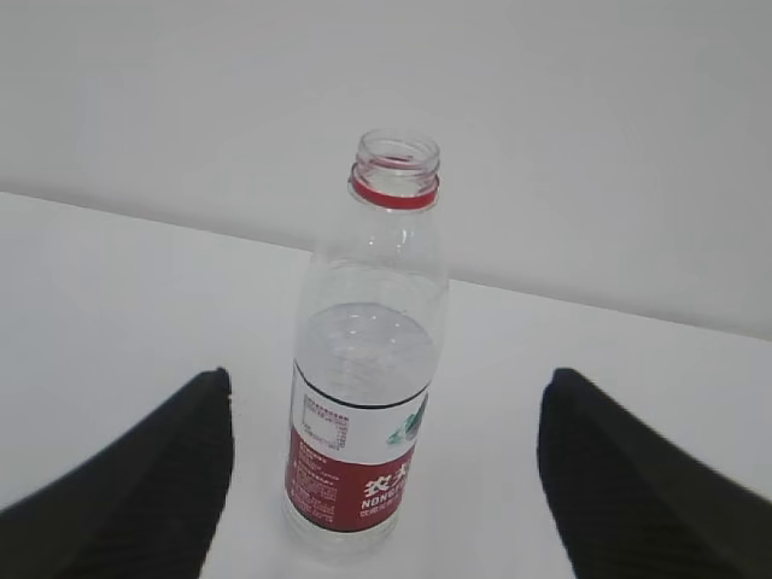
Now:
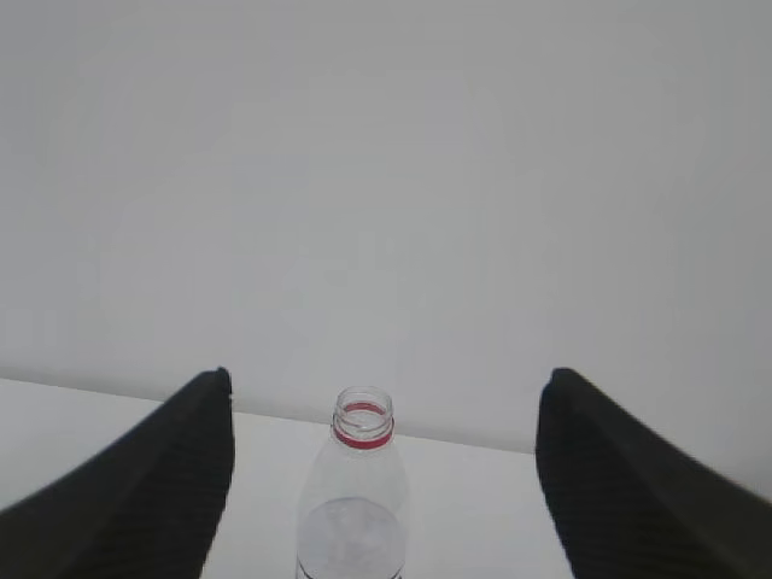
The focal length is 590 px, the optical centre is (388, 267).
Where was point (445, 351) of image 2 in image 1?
[481, 173]
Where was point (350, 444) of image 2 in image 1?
[374, 200]
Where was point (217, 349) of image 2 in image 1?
[209, 159]
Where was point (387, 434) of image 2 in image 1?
[429, 194]
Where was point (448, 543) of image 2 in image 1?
[471, 381]
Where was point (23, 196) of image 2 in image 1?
out of view
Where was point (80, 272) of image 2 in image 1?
[40, 49]
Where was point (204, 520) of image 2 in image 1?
on the gripper
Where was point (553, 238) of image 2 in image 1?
[638, 18]
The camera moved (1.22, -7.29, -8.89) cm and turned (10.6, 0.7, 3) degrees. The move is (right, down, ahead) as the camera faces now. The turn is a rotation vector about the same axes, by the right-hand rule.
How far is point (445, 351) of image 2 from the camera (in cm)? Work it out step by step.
Match in image 1: (481, 173)
Lens distortion: small
With the camera's turn undone = (481, 173) rotated by (-10.6, -0.7, -3) degrees = (470, 278)
Shift in y = 278 - 351 = -73 px
Pixels from centre = 278 - 267 = 11 px
Depth = (focal length · move down - pixels from centre · move ahead) / shift = (590 · (-7.29) - 11 · (-8.89)) / (-73) = (-4301.1 - (-97.79)) / (-73) = -4203.31 / (-73) = 57.6 cm
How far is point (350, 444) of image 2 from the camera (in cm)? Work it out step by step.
Match in image 1: (374, 200)
Lens distortion: small
With the camera's turn undone = (374, 200) rotated by (-10.6, -0.7, -3) degrees = (366, 310)
Shift in y = 310 - 444 = -134 px
Pixels from centre = 310 - 267 = 43 px
Depth = (focal length · move down - pixels from centre · move ahead) / shift = (590 · (-7.29) - 43 · (-8.89)) / (-134) = (-4301.1 - (-382.27)) / (-134) = -3918.83 / (-134) = 29.2 cm
